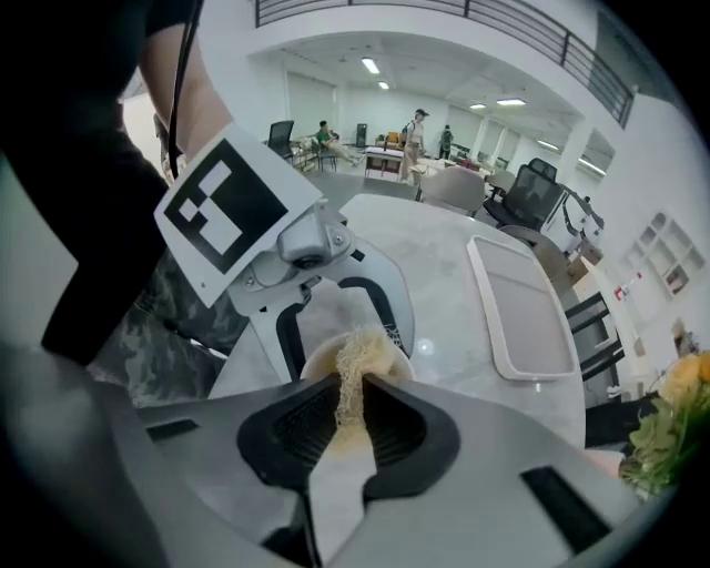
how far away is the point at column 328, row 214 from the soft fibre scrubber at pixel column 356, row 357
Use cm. About 10.2 centimetres
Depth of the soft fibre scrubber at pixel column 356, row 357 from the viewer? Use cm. About 11.6 centimetres
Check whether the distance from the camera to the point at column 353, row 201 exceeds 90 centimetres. No
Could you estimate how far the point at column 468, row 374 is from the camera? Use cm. About 19.4 centimetres
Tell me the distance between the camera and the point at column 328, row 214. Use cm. About 10.6 centimetres
